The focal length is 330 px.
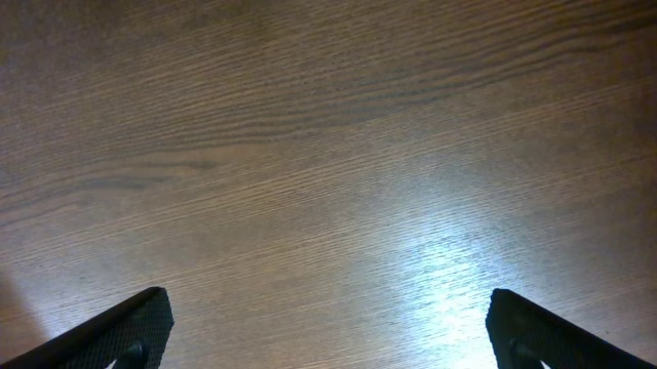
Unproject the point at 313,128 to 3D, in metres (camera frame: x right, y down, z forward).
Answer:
(-0.008, -0.037, 0.226)

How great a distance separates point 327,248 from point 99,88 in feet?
0.624

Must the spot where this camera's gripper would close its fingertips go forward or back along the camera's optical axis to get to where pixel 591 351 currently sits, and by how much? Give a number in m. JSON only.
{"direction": "back", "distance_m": 0.035}

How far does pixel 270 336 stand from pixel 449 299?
14.7cm

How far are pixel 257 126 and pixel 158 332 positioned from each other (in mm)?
157

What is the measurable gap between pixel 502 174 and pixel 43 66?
31.7 cm

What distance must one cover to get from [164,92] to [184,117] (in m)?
0.020

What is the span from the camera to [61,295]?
257mm

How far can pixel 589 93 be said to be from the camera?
224mm

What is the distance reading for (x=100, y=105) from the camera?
219 mm

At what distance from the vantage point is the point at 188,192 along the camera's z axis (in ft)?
0.776

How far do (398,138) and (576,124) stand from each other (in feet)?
0.408

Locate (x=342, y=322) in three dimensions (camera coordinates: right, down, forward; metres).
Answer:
(0.014, 0.112, 0.268)

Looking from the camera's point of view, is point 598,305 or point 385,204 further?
point 598,305

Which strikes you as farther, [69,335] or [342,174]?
[342,174]

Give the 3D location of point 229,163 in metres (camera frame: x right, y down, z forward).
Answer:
(-0.067, -0.014, 0.232)

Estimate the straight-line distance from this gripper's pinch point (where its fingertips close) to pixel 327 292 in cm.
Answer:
17.3

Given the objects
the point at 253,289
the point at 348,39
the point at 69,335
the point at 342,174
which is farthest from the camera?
the point at 253,289

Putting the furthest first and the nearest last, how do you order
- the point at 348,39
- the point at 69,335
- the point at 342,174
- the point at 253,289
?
1. the point at 253,289
2. the point at 342,174
3. the point at 348,39
4. the point at 69,335

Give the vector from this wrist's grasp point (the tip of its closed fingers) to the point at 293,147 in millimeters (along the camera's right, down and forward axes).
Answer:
(-22, -60, 135)

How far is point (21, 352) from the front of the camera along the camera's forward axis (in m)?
0.270

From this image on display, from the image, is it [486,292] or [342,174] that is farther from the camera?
[486,292]

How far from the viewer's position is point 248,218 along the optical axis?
0.796ft

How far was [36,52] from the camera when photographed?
210 mm

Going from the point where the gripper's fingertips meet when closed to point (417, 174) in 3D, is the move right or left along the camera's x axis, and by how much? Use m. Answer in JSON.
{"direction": "right", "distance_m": 0.065}

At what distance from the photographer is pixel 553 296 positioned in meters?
0.266

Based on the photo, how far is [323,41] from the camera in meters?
0.212
